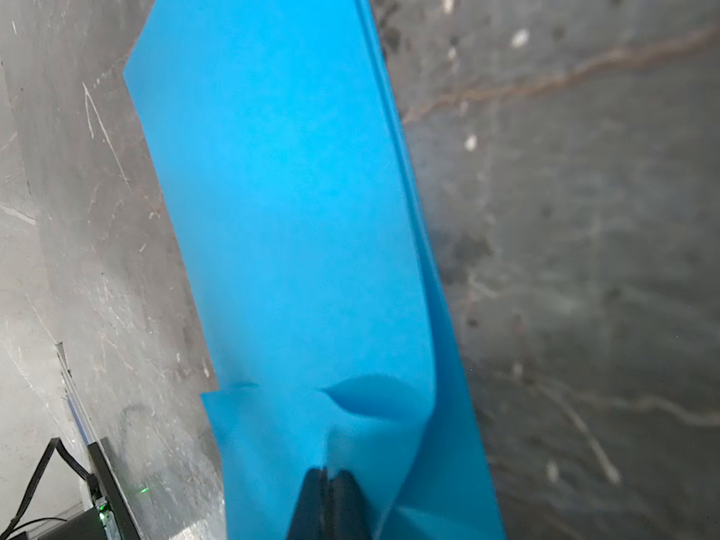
- How far does the surface at (281, 179) lie from the point of view of this shot?
[A] 17.3 cm
[B] 8.8 cm
[C] 2.2 cm
[D] 4.4 cm
- [B] 8.8 cm
- Quick one: depth of the surface at (171, 343)?
[A] 61.4 cm
[B] 8.9 cm
[C] 17.0 cm
[D] 32.3 cm
- [C] 17.0 cm
- Can you tell how far the surface at (559, 136) is from the camera?
[A] 7.2 cm
[B] 2.3 cm
[C] 4.9 cm
[D] 3.3 cm
- [C] 4.9 cm
- Depth reading at the surface at (14, 211)?
[A] 13.6 cm
[B] 97.6 cm
[C] 50.6 cm
[D] 26.3 cm
- [C] 50.6 cm
- Judging by depth only, is the surface at (426, 61) nearer to the viewer than the surface at (388, 411)?
[A] No
[B] Yes
- [B] Yes
- Checking: how far is the surface at (148, 81) from my camera right now?
[A] 33.1 cm
[B] 53.3 cm
[C] 20.6 cm
[D] 12.8 cm
- [D] 12.8 cm
